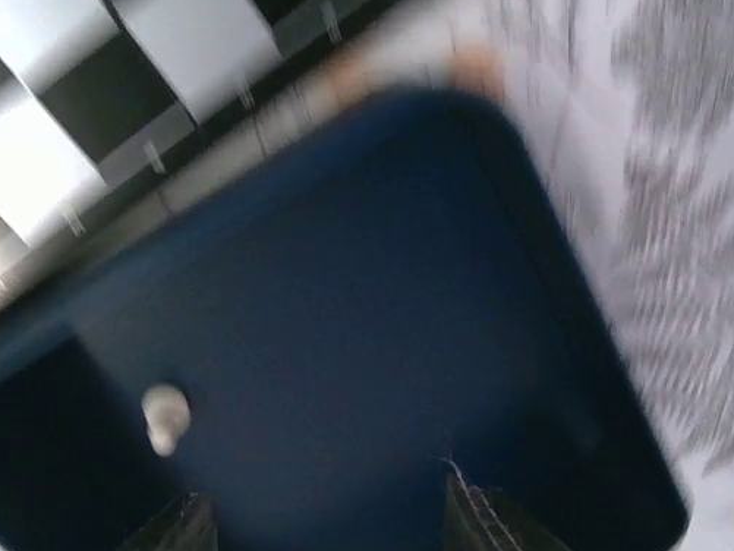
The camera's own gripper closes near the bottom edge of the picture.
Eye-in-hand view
How far is the dark blue tray at pixel column 365, row 326 laterally from where the fingertips are, in millimetres?
8 millimeters right.
How far ahead along the tool axis is the dark blue tray at pixel column 365, row 326 from the TCP, in millimetres?
135 millimeters.
